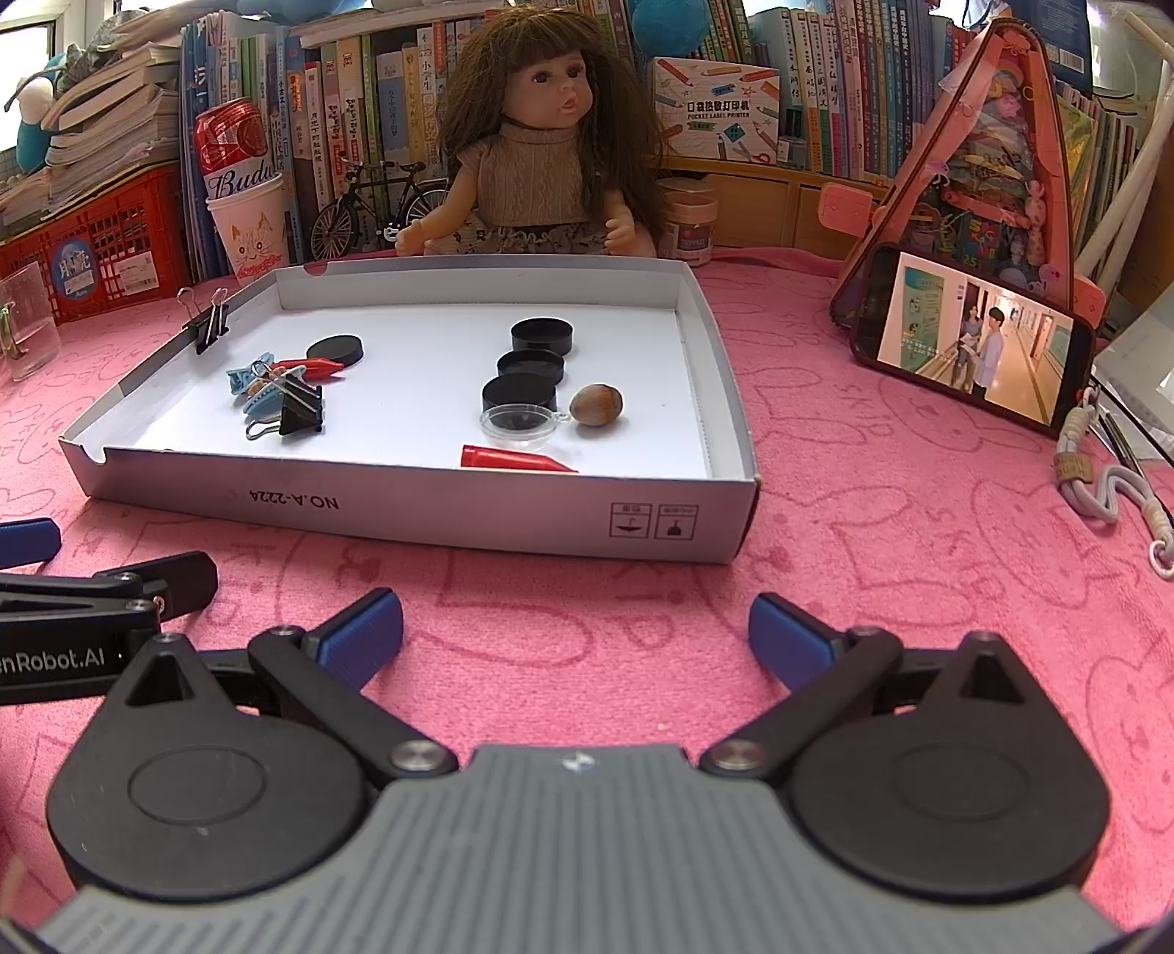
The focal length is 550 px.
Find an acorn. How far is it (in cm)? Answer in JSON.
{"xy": [596, 405], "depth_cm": 23.1}
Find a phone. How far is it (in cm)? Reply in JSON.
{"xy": [972, 339], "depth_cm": 26.6}
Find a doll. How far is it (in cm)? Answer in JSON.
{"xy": [548, 124], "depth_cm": 34.9}
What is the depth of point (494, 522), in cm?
17.0
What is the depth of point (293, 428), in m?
0.226
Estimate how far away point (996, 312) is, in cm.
25.5
